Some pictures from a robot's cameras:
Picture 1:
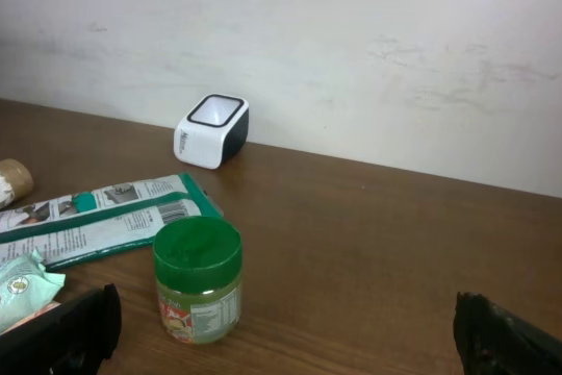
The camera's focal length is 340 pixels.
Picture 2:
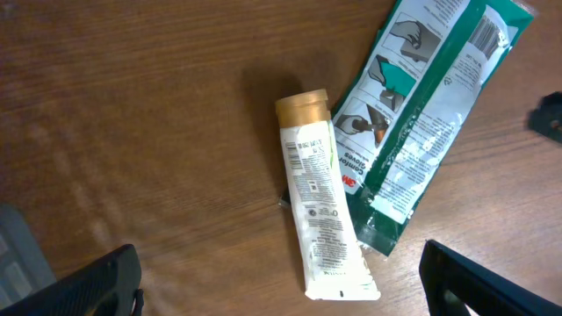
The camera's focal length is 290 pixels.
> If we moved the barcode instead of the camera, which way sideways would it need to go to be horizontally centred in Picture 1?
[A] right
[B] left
A
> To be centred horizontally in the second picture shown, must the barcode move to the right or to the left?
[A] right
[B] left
B
